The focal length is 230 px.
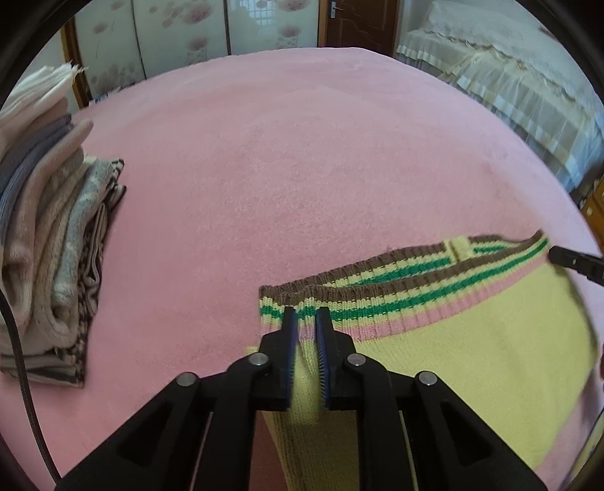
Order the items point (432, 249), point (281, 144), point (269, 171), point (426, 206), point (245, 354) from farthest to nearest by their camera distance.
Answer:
point (281, 144) → point (269, 171) → point (426, 206) → point (432, 249) → point (245, 354)

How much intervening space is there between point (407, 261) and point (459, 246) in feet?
0.207

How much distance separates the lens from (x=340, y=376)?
0.070 meters

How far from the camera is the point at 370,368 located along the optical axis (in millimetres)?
69

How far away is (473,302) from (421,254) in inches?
2.12

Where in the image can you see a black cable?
(23,378)

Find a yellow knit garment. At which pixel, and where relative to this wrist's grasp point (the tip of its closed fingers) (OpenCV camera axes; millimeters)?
[453, 359], offset (92, 26, -23)

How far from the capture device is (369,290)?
0.134m

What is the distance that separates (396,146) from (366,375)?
275mm

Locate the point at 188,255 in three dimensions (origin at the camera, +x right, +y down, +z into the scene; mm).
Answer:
(-89, -2, 171)

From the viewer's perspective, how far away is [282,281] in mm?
156

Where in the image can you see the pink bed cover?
[302,170]

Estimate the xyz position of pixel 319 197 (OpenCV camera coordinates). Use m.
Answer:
(0.016, -0.052, 0.199)

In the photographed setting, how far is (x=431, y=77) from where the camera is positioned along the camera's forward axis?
567 mm

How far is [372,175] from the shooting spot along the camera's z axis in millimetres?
218

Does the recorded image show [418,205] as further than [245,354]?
Yes

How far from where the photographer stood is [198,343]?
0.134 meters

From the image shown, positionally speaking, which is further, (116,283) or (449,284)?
(116,283)

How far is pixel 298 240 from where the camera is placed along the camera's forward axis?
175 millimetres

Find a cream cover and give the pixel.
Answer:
(510, 76)
